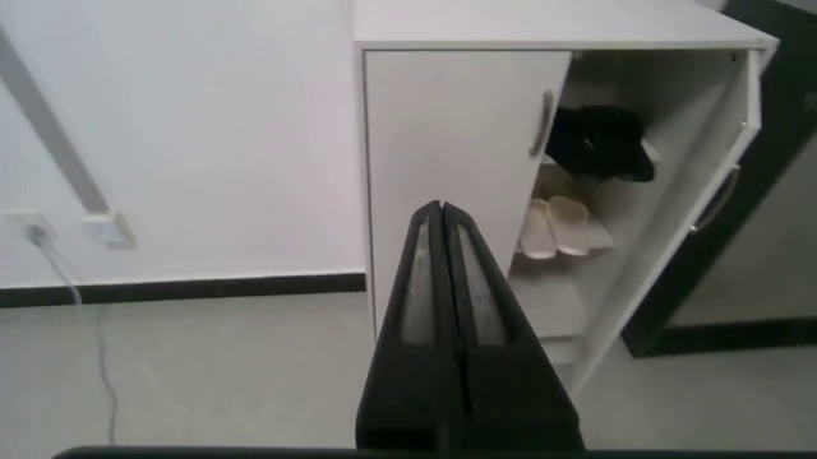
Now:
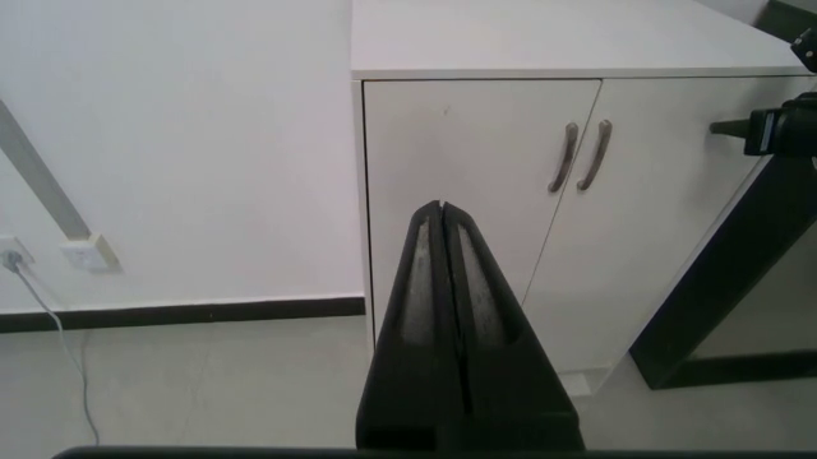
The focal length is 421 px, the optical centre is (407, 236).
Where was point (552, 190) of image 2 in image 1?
[532, 154]
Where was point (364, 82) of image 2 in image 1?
[366, 52]
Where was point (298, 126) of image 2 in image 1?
[304, 106]
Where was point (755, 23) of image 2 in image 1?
[721, 9]
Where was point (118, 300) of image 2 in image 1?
[132, 275]
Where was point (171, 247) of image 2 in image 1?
[184, 223]
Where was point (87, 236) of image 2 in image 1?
[106, 211]
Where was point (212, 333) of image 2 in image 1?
[221, 307]
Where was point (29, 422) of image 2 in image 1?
[53, 386]
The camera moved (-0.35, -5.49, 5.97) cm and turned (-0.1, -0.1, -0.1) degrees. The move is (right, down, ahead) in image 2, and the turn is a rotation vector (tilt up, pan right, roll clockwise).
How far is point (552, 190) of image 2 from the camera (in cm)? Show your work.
In image 1: (532, 154)
Lens distortion: small
Corrected for the turn = (532, 154) rotated by (0.1, 0.1, 0.1) degrees = (533, 153)
Disparity in y = 153 − 190 = -37 px
Pixels from centre = 153 − 236 = -83 px
Depth = (focal length × move down − pixels from centre × move ahead) ÷ disparity = (421 × (-5.49) − (-83) × 5.97) ÷ (-37) = (-2311.29 − (-495.51)) ÷ (-37) = -1815.78 ÷ (-37) = 49.1 cm
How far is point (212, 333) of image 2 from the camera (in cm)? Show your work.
In image 1: (221, 307)
Lens distortion: small
Corrected for the turn = (221, 307) rotated by (0.1, 0.1, 0.1) degrees = (222, 306)
Disparity in y = 306 − 333 = -27 px
Pixels from centre = 306 − 236 = 70 px
Depth = (focal length × move down − pixels from centre × move ahead) ÷ disparity = (421 × (-5.49) − 70 × 5.97) ÷ (-27) = (-2311.29 − 417.9) ÷ (-27) = -2729.19 ÷ (-27) = 101.1 cm
